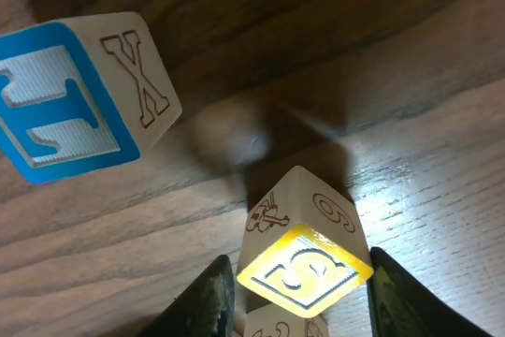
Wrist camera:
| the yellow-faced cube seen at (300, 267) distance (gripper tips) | 1 centimeter |
